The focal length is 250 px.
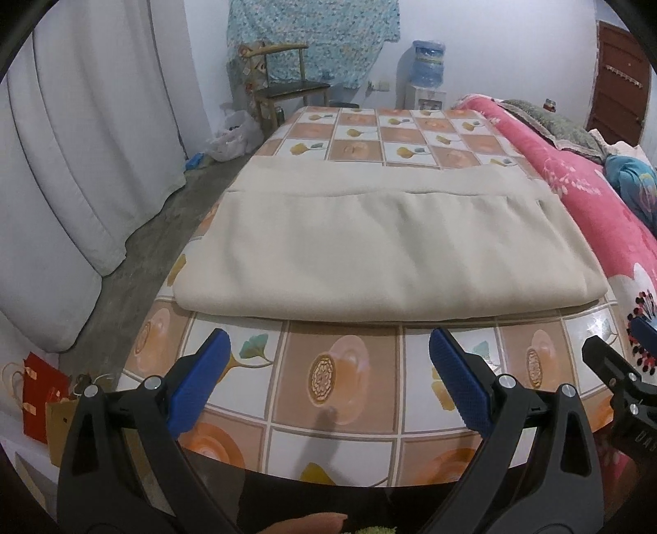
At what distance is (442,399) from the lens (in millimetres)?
165

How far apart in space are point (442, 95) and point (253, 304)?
2.065 metres

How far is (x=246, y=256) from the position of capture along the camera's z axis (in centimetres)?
23.8

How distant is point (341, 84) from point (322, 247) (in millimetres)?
2004

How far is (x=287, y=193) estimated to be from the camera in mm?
288

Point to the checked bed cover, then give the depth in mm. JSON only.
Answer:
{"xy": [337, 382], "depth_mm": 184}

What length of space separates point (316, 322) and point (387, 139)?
16.32 inches

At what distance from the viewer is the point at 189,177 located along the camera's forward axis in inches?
56.11

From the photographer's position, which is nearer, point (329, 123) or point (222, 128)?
point (329, 123)

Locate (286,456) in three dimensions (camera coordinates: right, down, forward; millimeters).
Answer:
(-32, 146, 146)

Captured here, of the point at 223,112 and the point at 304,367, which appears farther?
the point at 223,112

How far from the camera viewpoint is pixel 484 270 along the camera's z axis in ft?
0.640

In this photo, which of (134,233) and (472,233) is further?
(134,233)

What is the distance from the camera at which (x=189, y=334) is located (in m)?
0.213

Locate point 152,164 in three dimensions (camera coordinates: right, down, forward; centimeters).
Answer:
(-102.0, -56.4, 111.2)

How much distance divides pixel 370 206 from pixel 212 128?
1764 mm

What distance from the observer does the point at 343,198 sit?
272 millimetres

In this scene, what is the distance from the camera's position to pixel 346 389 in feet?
0.589

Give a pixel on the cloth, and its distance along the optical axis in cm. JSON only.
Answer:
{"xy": [369, 255], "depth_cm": 22.1}
